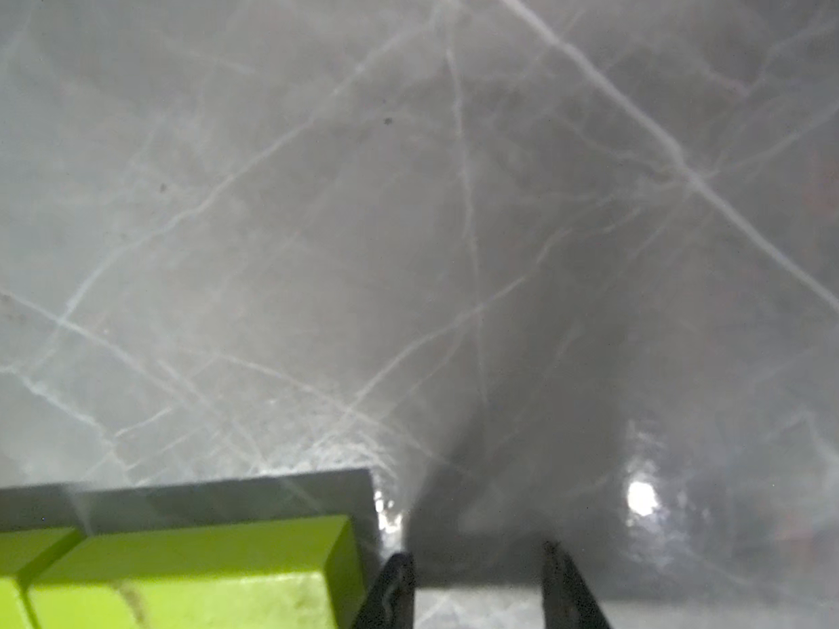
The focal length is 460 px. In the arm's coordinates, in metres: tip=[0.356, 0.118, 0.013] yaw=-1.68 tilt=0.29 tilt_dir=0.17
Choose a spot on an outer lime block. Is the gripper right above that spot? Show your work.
Outer lime block: at (201, 619)
Where the gripper would land: (460, 575)
Offset right in the image ≈ -0.049 m
Offset up in the image ≈ -0.001 m
Image right, in the arm's axes = (cos(yaw), sin(yaw)) = (cos(-1.68), sin(-1.68)) = (-0.109, -0.994)
Image up, in the arm's axes = (-sin(yaw), cos(yaw)) = (0.994, -0.109)
Move = offset right × image right + offset up × image up = -0.049 × (-0.109, -0.994) + (-0.001) × (0.994, -0.109) = (0.004, 0.049) m
Goal = tip + move = (0.356, 0.118) + (0.004, 0.049) = (0.360, 0.167) m
Distance to move = √(0.004² + 0.049²) = 0.049 m
Lined up (within 0.02 m)? 0.049 ≥ 0.02, so no
